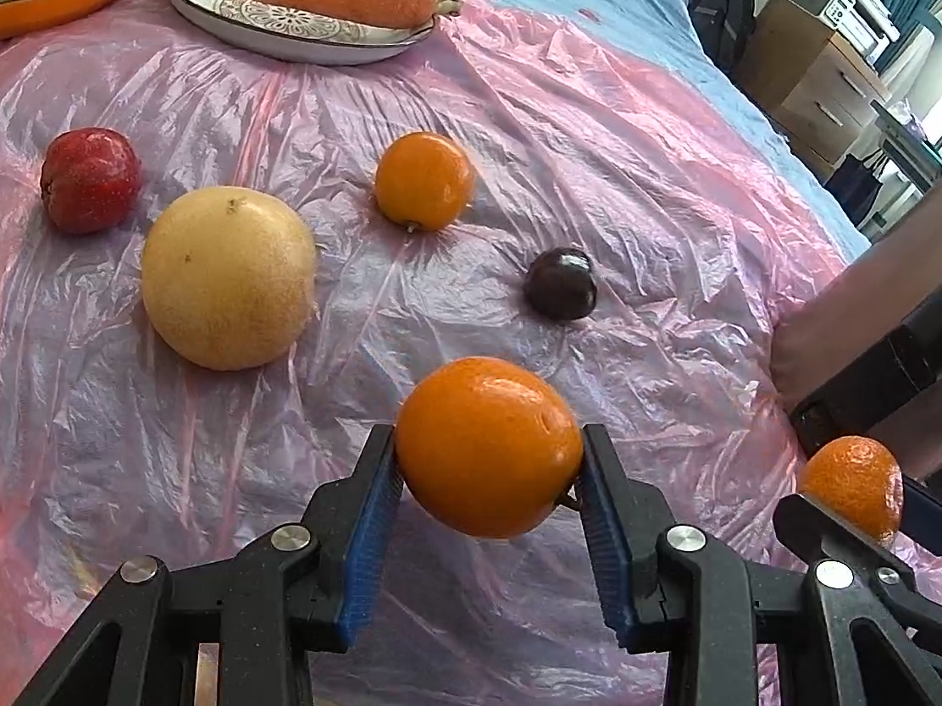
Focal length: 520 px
Locate a carrot with one point.
(304, 1)
how wide is the dark plum, more than 1 centimetre? Yes or no?
Yes
Find the red apple and give the pixel.
(91, 179)
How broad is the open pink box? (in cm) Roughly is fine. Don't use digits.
No open pink box visible
Distance of the pale grapefruit from the lens? (in cm) Roughly is fine. Don't use digits.
Eleven centimetres
